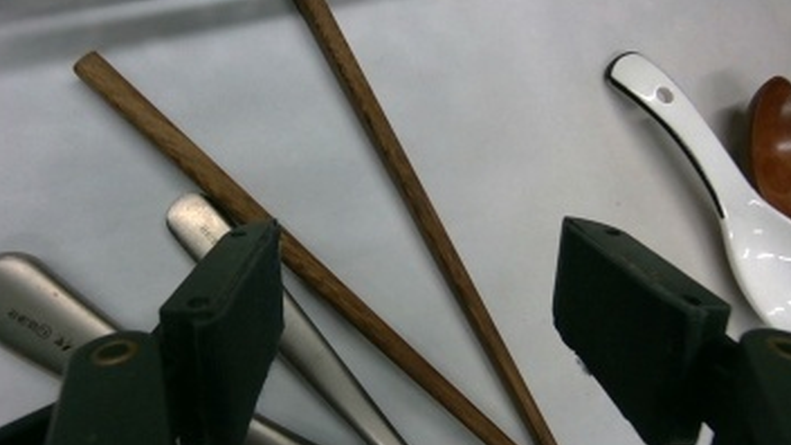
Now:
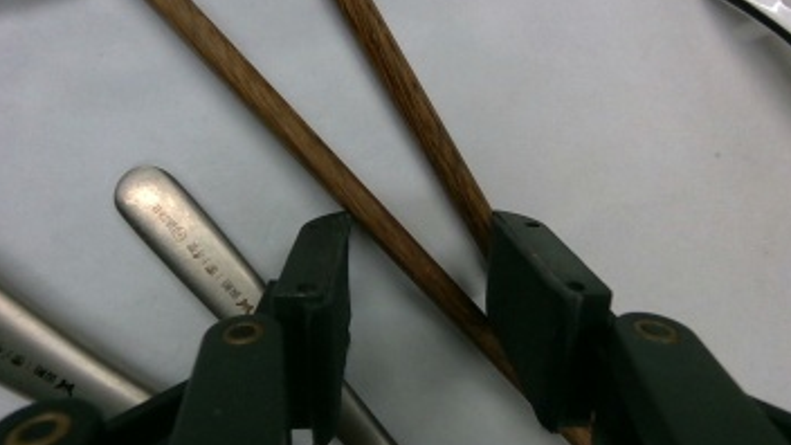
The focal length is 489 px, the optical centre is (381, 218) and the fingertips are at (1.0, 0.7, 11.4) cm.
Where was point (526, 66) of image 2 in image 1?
[487, 129]
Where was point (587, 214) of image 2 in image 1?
[529, 245]
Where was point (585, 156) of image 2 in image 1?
[528, 200]
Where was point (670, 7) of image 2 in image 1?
[585, 93]
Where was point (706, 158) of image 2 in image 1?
[610, 206]
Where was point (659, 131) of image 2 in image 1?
[578, 184]
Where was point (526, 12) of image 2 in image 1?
[487, 89]
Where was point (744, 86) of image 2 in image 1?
[634, 154]
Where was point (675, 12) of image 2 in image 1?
[588, 97]
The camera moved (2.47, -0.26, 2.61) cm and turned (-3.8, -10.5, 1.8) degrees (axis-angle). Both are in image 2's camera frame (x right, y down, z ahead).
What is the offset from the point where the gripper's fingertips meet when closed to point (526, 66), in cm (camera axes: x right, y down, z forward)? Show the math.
In image 1: (487, 129)
Lens distortion: small
Corrected for the turn = (487, 129) rotated by (3.8, 10.5, -1.8) degrees = (585, 84)
Parallax in x = 585 - 526 = 59 px
Pixels from centre = 585 - 381 = 204 px
Depth = (focal length * move right - pixels from centre * move ahead) / parallax = (489 * 2.47 - 204 * 2.61) / 59 = (1207.83 - 532.44) / 59 = 675.39 / 59 = 11.4 cm
Right of the camera = (x - centre x) * depth / focal length = (526 - 381) * 11.4 / 489 = 3.4 cm
Down from the camera = (y - centre y) * depth / focal length = (66 - 218) * 11.4 / 489 = -3.5 cm
Offset = (right, down, depth) - fingertips = (3.4, -3.5, 11.4) - (1.0, 0.7, 11.4) = (2.4, -4.2, 0.0) cm
If I closed now, would that point be between the fingertips? no
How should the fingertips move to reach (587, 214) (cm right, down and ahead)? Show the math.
In image 1: (529, 245)
Lens distortion: small
Corrected for the turn = (529, 245) rotated by (3.8, 10.5, -1.8) degrees = (634, 207)
Parallax in x = 634 - 587 = 47 px
Pixels from centre = 634 - 381 = 253 px
Depth = (focal length * move right - pixels from centre * move ahead) / parallax = (489 * 2.47 - 253 * 2.61) / 47 = (1207.83 - 660.33) / 47 = 547.5 / 47 = 11.6 cm
Right of the camera = (x - centre x) * depth / focal length = (587 - 381) * 11.6 / 489 = 4.9 cm
Down from the camera = (y - centre y) * depth / focal length = (214 - 218) * 11.6 / 489 = -0.1 cm
Offset = (right, down, depth) - fingertips = (4.9, -0.1, 11.6) - (1.0, 0.7, 11.4) = (3.9, -0.8, 0.2) cm
If I closed now, would that point be between the fingertips? maybe
